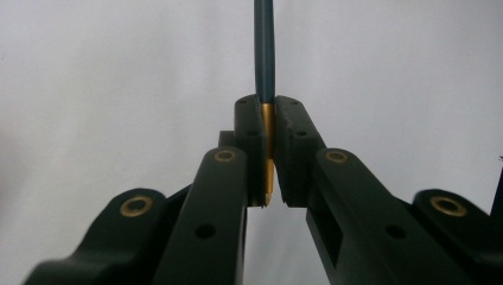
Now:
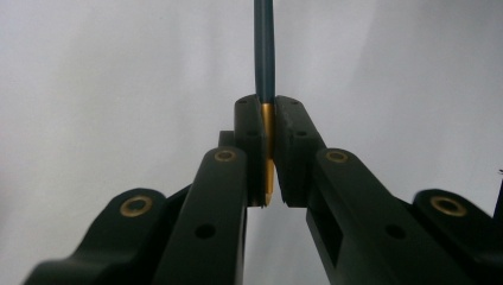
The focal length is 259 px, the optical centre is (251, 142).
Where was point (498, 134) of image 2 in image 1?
[499, 124]
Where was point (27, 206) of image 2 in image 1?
[43, 170]
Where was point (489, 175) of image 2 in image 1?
[490, 162]
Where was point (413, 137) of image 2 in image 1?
[417, 123]
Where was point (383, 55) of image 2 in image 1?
[390, 45]
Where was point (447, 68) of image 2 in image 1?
[451, 60]
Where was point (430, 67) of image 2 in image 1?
[434, 58]
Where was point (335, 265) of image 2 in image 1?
on the gripper
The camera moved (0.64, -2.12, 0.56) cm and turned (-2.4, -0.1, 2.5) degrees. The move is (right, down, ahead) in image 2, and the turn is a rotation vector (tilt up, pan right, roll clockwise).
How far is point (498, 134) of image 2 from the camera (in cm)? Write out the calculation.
In image 1: (499, 124)
Lens distortion: small
With the camera's turn undone = (499, 124) rotated by (2.4, 0.1, -2.5) degrees = (500, 102)
Disparity in y = 102 - 134 = -32 px
Pixels from centre = 102 - 142 = -40 px
Depth = (focal length · move down - pixels from centre · move ahead) / disparity = (259 · (-2.12) - (-40) · 0.56) / (-32) = (-549.08 - (-22.4)) / (-32) = -526.68 / (-32) = 16.5 cm
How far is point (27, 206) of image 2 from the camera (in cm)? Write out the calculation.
In image 1: (43, 170)
Lens distortion: small
With the camera's turn undone = (43, 170) rotated by (2.4, 0.1, -2.5) degrees = (46, 168)
Disparity in y = 168 - 206 = -38 px
Pixels from centre = 168 - 142 = 26 px
Depth = (focal length · move down - pixels from centre · move ahead) / disparity = (259 · (-2.12) - 26 · 0.56) / (-38) = (-549.08 - 14.56) / (-38) = -563.64 / (-38) = 14.8 cm
